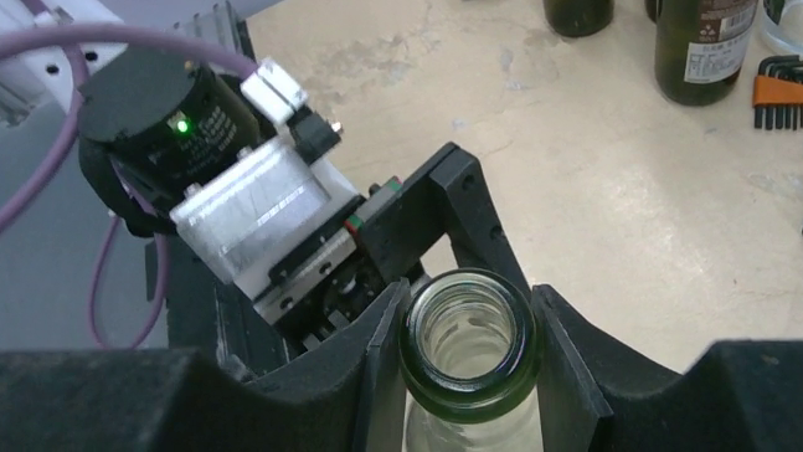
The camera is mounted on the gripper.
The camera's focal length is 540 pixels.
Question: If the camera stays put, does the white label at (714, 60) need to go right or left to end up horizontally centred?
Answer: left

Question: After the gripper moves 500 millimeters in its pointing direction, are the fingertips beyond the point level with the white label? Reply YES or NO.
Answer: YES

